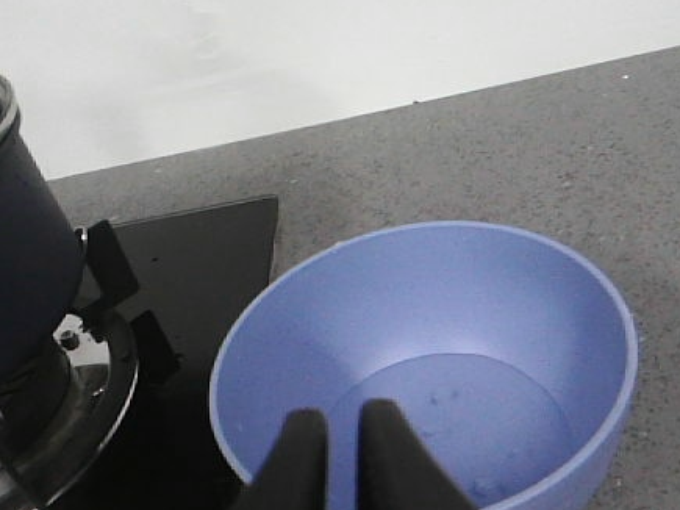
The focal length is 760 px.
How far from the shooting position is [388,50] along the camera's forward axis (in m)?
0.568

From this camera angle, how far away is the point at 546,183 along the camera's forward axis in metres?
0.455

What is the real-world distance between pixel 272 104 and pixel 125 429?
0.302m

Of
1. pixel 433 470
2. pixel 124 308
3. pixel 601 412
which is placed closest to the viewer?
pixel 433 470

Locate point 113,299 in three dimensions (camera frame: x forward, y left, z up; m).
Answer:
(0.427, 0.126, -0.025)

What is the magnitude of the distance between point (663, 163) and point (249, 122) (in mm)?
305

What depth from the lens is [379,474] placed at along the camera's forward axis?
3.68 inches

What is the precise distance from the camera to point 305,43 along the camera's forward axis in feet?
1.839

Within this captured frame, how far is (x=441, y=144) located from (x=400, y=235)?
209mm

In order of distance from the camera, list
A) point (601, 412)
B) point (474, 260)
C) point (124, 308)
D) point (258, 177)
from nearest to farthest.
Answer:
point (601, 412) → point (474, 260) → point (124, 308) → point (258, 177)

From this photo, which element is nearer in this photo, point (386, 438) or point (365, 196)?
point (386, 438)

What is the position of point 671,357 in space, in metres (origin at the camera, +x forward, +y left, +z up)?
(0.330, -0.142, -0.044)

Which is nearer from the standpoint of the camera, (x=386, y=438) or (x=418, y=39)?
(x=386, y=438)

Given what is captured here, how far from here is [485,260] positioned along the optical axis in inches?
12.49

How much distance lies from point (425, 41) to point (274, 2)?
0.375ft

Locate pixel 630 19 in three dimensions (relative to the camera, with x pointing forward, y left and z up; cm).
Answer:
(56.1, -21.2, 17.2)

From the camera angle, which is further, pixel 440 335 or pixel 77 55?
pixel 77 55

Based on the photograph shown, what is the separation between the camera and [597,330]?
27.0cm

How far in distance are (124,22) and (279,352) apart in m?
0.334

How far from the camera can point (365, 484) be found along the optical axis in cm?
10.0

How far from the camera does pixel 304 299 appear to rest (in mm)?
323

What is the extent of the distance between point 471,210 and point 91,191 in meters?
0.300

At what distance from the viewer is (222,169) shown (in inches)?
22.19
